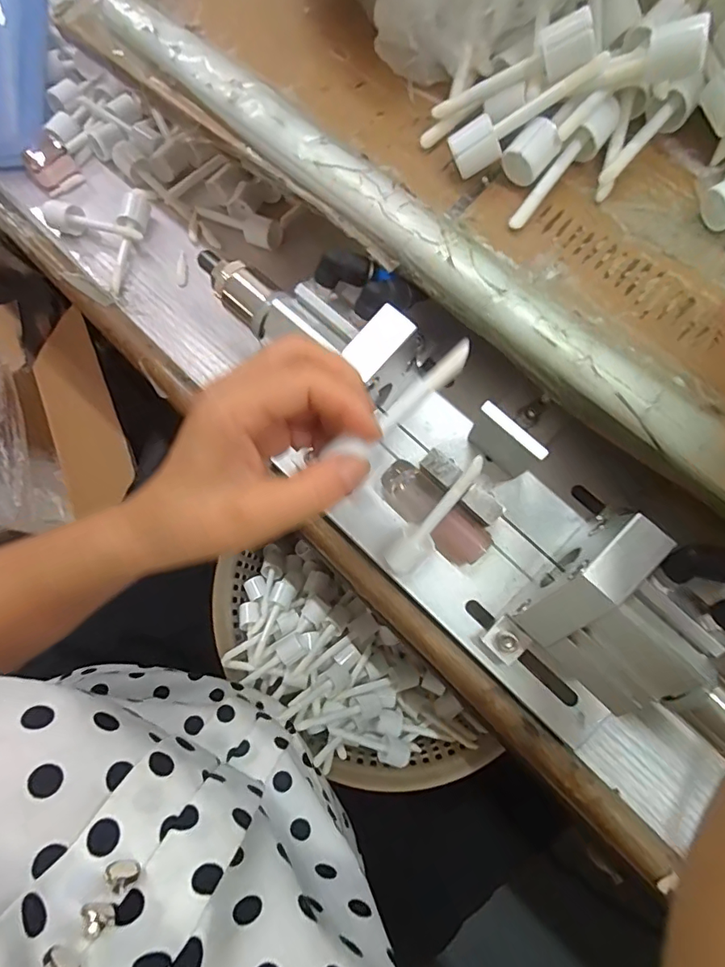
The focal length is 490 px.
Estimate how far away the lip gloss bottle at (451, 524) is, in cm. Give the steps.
Edge pixels: (388, 469), (484, 553)
Actual size ~ 7.3 cm
Apparent size = sqrt((484 - 388)**2 + (553 - 469)**2) = 128 px
Distance from the camera = focal length * actual size / apparent size = 490 * 7.3 / 128 = 27.9 cm
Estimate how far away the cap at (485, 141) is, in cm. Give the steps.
Edge pixels: (454, 162), (608, 53)
Actual size ~ 9.2 cm
Apparent size = sqrt((608 - 454)**2 + (162 - 53)**2) = 189 px
Distance from the camera = focal length * actual size / apparent size = 490 * 9.2 / 189 = 23.9 cm
